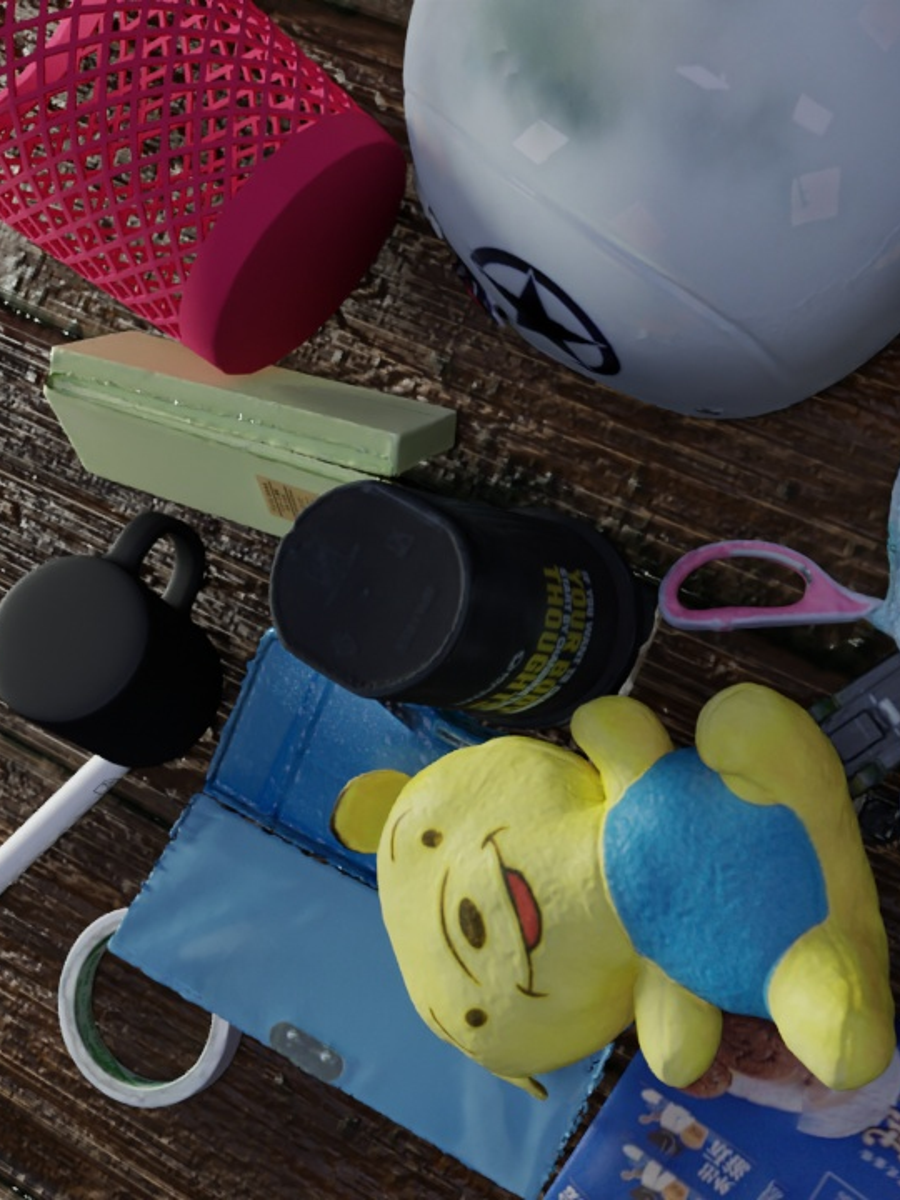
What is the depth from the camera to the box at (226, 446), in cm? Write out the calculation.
Edges: (50, 350), (446, 452)
Actual size across the line of sight ≈ 19.0 cm
Size in the image = √((446 - 50)² + (452 - 350)²) = 409 px
Focal length ≈ 1530 px
Distance = focal length · actual size / size in the image = 1530 · 19.0 / 409 = 71.1 cm
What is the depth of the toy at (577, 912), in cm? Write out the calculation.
Edges: (338, 838), (862, 838)
Actual size across the line of sight ≈ 19.9 cm
Size in the image = 862 - 338 = 524 px
Distance = focal length · actual size / size in the image = 1530 · 19.9 / 524 = 58.1 cm
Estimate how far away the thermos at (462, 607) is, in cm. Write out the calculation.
Edges: (272, 565), (647, 638)
Actual size across the line of sight ≈ 14.7 cm
Size in the image = √((647 - 272)² + (638 - 565)²) = 382 px
Distance = focal length · actual size / size in the image = 1530 · 14.7 / 382 = 58.9 cm
